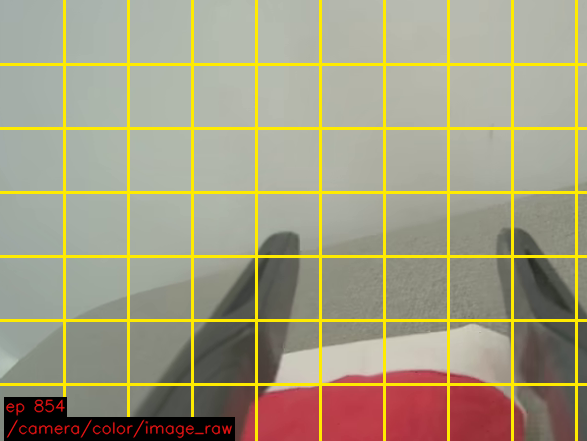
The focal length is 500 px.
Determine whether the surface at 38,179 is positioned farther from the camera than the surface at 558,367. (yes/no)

Yes.

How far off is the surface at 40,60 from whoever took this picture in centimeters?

67.5 cm.

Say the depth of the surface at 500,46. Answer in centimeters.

44.1 cm.

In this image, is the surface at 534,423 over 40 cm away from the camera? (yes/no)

No.

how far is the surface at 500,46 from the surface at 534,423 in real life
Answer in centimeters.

36.3 cm.

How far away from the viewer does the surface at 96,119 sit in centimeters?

68.6 cm.

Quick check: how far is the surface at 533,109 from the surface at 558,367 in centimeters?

44.9 cm.

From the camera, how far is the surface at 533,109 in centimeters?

45.5 cm.

